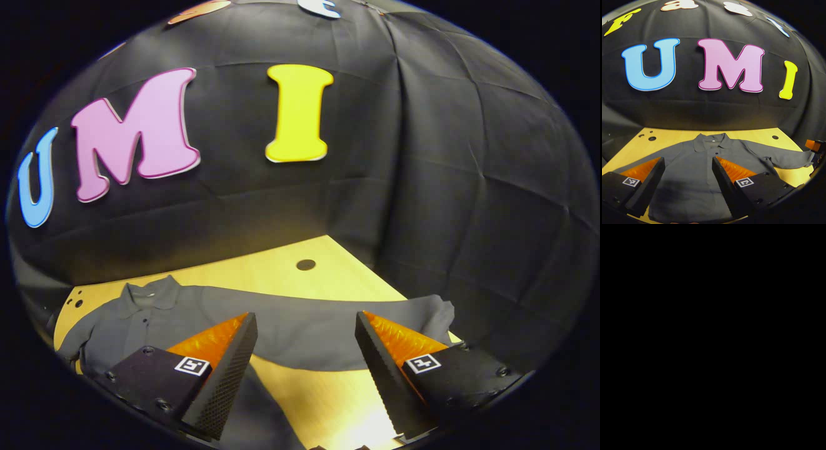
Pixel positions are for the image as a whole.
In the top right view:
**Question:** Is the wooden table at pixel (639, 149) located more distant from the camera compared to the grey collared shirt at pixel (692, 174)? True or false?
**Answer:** true

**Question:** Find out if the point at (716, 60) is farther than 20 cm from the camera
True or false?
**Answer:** true

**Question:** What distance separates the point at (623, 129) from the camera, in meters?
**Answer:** Maybe 0.499 m.

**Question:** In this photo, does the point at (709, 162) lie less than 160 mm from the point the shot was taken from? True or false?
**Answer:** false

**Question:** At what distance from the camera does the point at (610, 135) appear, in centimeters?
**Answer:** It's roughly 41.0 cm from the lens.

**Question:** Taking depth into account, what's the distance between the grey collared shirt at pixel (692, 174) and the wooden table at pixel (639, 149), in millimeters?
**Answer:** Around 338 mm.

